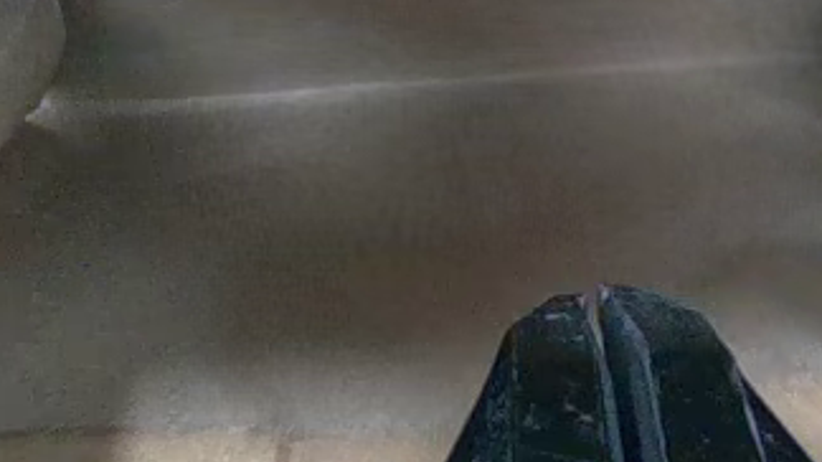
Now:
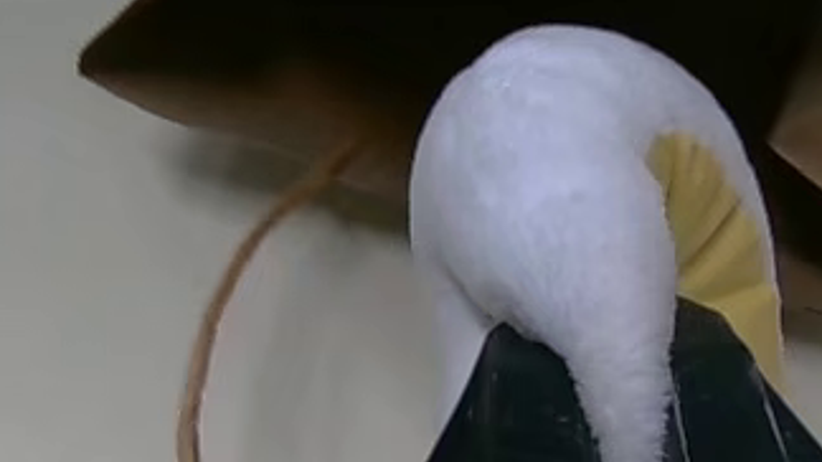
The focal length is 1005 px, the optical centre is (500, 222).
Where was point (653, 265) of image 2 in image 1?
moved
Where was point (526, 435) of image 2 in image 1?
on the gripper
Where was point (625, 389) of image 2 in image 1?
moved
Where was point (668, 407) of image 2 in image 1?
on the gripper
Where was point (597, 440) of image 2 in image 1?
on the gripper
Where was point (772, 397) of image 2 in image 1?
on the gripper
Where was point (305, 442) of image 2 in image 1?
out of view
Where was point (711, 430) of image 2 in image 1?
on the gripper
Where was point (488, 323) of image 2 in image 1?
on the gripper
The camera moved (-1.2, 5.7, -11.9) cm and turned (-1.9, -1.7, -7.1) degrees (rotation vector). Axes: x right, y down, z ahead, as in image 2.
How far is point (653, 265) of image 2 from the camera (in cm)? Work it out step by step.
In image 1: it moved, so can't triangulate
Estimated depth ≈ 8.0 cm
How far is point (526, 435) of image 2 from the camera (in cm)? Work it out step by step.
In image 1: it moves with the camera, so can't triangulate
Estimated depth ≈ 6.8 cm
